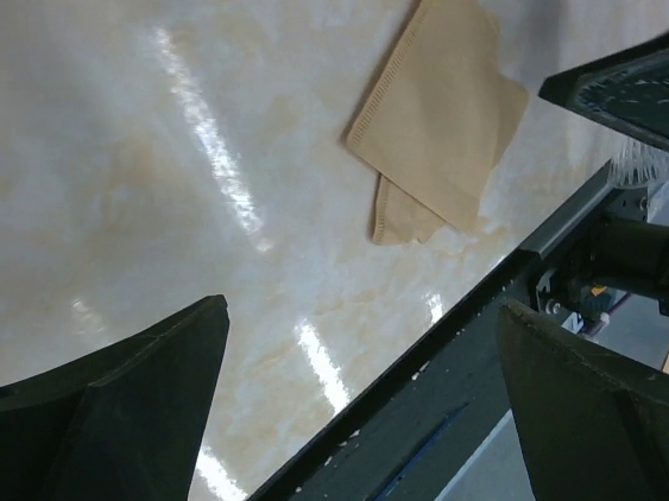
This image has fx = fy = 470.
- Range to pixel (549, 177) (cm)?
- 35.1 cm
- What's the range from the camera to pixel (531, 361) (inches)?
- 4.5 in
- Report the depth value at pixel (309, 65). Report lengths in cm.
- 20.7 cm
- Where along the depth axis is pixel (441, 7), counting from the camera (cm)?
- 24.3 cm
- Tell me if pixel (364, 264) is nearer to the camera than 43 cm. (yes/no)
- yes
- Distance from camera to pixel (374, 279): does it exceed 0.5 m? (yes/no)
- no
